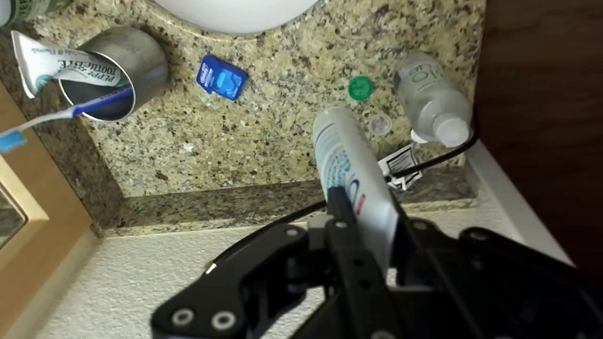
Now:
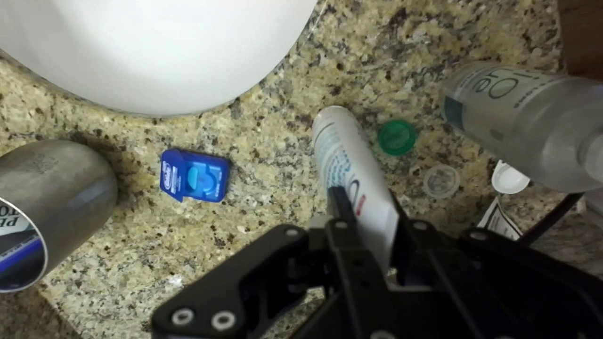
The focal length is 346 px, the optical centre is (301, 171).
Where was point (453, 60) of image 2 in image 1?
[409, 47]
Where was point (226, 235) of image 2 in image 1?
[231, 124]
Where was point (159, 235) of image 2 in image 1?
[185, 113]
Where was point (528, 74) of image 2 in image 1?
[435, 73]
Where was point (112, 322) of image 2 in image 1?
[135, 165]
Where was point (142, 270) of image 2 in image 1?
[167, 134]
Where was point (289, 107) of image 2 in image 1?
[296, 49]
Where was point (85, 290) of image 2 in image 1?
[121, 138]
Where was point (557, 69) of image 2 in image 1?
[469, 71]
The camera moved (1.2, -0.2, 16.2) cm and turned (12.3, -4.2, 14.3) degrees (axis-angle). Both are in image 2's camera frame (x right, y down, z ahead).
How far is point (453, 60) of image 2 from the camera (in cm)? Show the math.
Match in image 1: (409, 47)
Lens distortion: small
Corrected for the turn = (409, 47) rotated by (-12.3, 4.2, -14.3) degrees = (406, 99)
Disparity in x = 406 − 453 = -47 px
Pixels from centre = 406 − 301 = 105 px
Depth = (focal length × move right − pixels from centre × move ahead) / disparity = (346 × 1.2 − 105 × 16.2) / (-47) = (415.2 − 1701) / (-47) = -1285.8 / (-47) = 27.4 cm
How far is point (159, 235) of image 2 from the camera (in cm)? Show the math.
Match in image 1: (185, 113)
Lens distortion: small
Corrected for the turn = (185, 113) rotated by (-12.3, 4.2, -14.3) degrees = (212, 214)
Disparity in x = 212 − 159 = 53 px
Pixels from centre = 212 − 301 = -89 px
Depth = (focal length × move right − pixels from centre × move ahead) / disparity = (346 × 1.2 − (-89) × 16.2) / 53 = (415.2 − (-1441.8)) / 53 = 1857 / 53 = 35.0 cm
